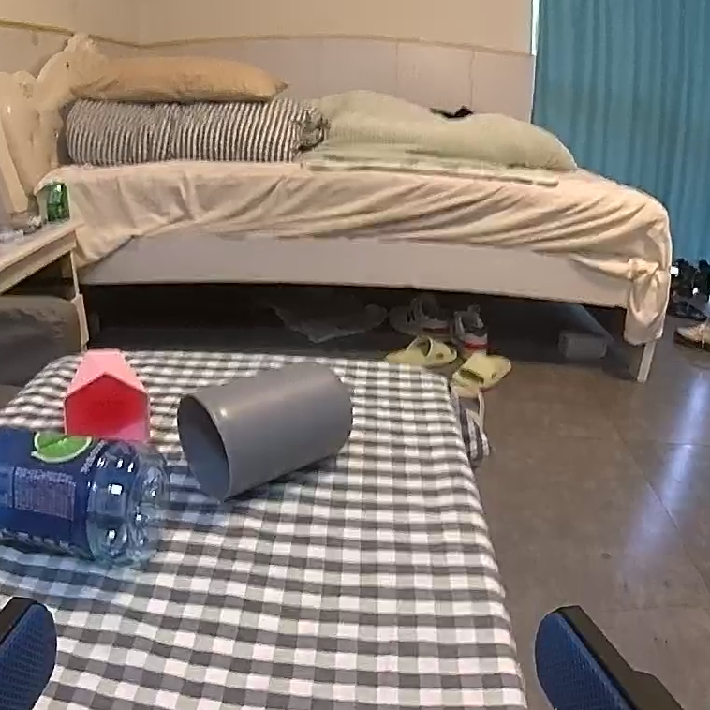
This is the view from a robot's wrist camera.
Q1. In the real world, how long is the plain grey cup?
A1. About 11.7 cm.

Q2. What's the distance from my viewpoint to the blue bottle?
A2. About 28.3 cm.

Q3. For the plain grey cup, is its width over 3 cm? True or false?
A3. True.

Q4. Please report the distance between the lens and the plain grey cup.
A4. About 34.4 cm.

